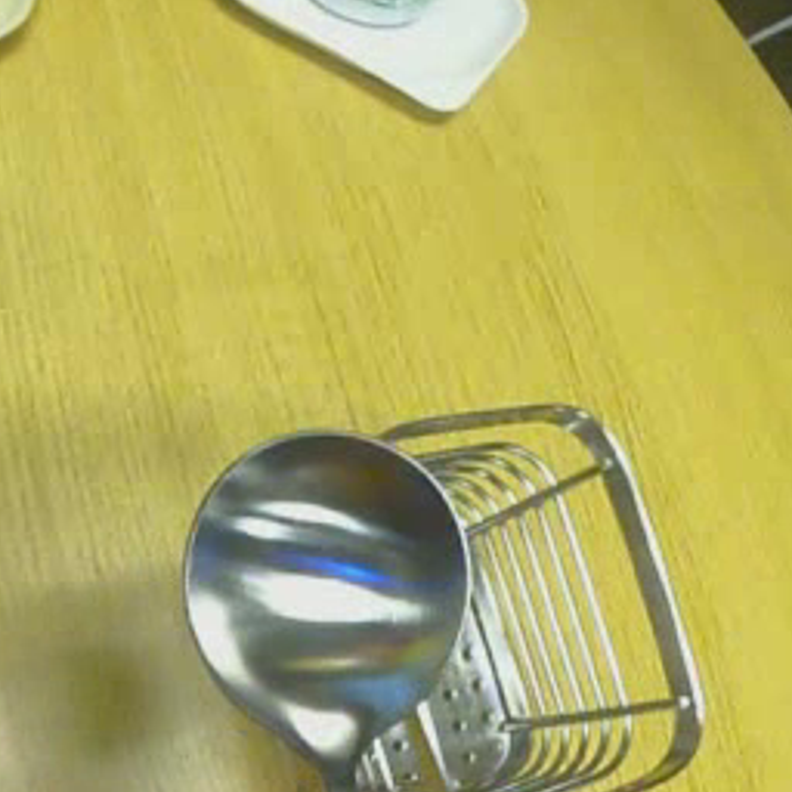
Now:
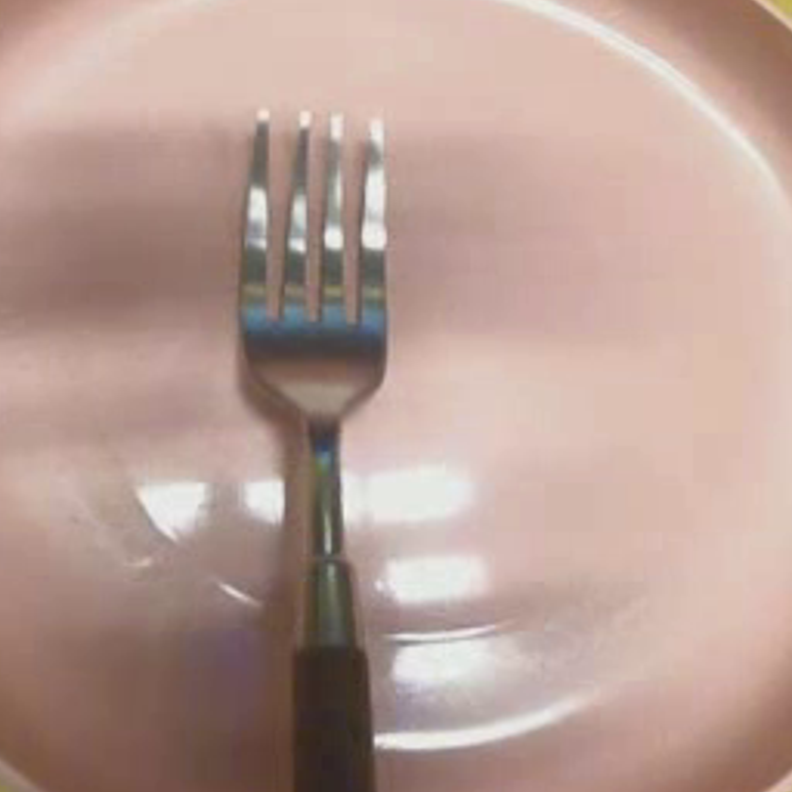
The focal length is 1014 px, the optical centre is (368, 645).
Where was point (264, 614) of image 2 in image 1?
out of view
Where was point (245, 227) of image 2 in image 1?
out of view
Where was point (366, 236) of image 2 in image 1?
out of view
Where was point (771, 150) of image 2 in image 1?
out of view
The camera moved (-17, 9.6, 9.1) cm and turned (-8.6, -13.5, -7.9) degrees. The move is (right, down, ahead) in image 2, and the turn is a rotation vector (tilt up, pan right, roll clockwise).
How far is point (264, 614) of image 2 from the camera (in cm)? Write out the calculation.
Same point in image 1: out of view, so can't triangulate
Depth by eye ≈ 16.6 cm
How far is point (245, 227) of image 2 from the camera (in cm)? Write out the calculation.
Same point in image 1: out of view, so can't triangulate
Depth by eye ≈ 16.1 cm
